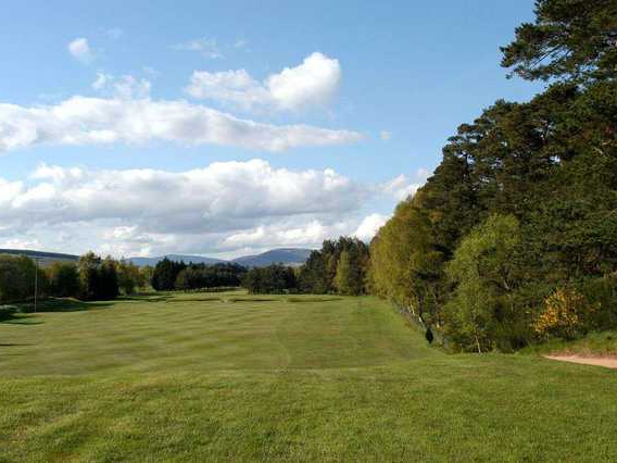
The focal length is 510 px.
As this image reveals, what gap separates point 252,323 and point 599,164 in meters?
48.2

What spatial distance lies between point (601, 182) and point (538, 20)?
7.82 metres

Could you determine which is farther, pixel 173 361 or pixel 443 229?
pixel 443 229

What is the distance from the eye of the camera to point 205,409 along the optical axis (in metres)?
11.5

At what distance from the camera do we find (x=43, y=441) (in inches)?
377

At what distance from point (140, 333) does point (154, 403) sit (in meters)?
41.6

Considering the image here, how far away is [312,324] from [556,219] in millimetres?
43064

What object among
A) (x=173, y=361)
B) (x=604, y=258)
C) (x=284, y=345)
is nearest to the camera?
(x=604, y=258)

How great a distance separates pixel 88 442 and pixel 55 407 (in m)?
2.48

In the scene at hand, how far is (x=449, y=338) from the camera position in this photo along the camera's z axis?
39.0 metres

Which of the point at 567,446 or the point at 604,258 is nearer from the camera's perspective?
the point at 567,446

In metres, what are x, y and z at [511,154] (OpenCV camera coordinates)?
(15.11, -5.71, 38.32)

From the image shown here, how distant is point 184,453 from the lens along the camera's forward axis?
9.10 metres

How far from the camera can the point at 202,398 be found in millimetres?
12280

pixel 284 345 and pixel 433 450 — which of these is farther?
pixel 284 345

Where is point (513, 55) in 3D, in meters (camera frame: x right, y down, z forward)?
(9.02, -7.73, 22.64)

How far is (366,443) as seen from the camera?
31.2 ft

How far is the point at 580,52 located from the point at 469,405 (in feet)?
52.4

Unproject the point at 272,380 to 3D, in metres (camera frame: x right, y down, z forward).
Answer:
(-1.02, 4.19, 14.36)

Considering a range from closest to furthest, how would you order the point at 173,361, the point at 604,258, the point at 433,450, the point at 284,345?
the point at 433,450, the point at 604,258, the point at 173,361, the point at 284,345

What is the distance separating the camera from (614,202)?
19920 mm

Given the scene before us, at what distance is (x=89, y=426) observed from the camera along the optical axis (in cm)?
1039

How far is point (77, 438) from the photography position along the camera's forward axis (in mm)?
9784
